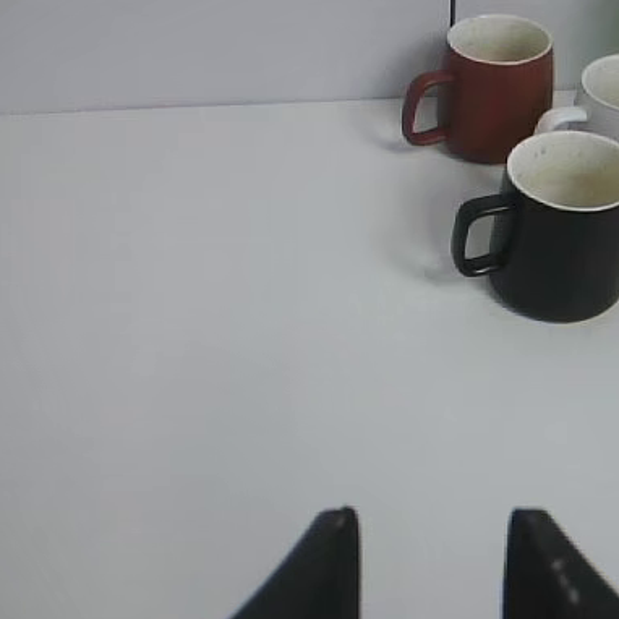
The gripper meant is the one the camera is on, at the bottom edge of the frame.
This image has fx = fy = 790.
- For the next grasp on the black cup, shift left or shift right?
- Right.
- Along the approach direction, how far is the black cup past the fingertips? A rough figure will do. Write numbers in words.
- Thirty-five centimetres.
